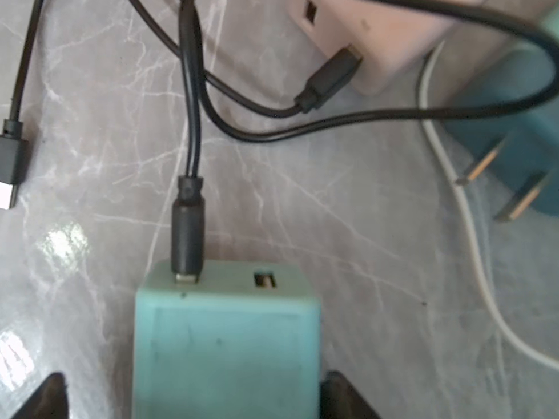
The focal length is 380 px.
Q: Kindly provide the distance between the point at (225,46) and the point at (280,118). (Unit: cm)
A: 3.3
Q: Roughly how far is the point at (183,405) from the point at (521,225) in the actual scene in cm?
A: 10.7
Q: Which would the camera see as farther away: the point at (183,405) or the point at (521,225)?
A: point at (521,225)
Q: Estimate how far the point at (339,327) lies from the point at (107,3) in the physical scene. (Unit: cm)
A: 12.4
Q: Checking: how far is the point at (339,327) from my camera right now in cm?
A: 12.0
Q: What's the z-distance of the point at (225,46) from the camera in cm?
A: 12.5
